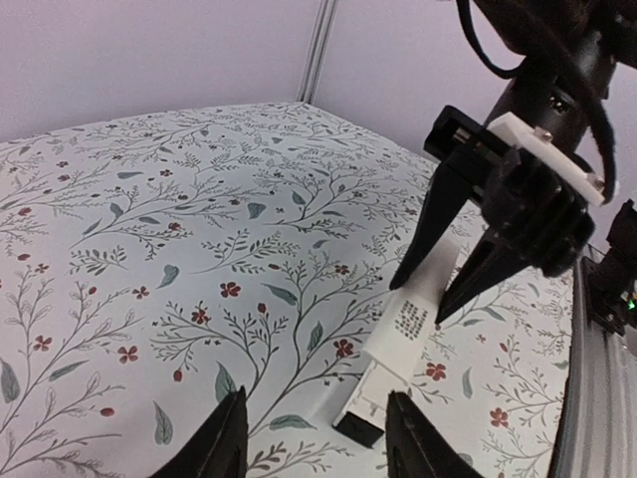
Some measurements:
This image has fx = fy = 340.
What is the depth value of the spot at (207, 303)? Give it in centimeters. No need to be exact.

I'd say 24cm.

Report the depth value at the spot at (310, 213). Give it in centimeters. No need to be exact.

I'd estimate 37cm.

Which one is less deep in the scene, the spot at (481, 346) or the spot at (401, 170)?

Pretty sure it's the spot at (481, 346).

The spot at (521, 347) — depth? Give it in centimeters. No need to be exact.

I'd estimate 27cm.

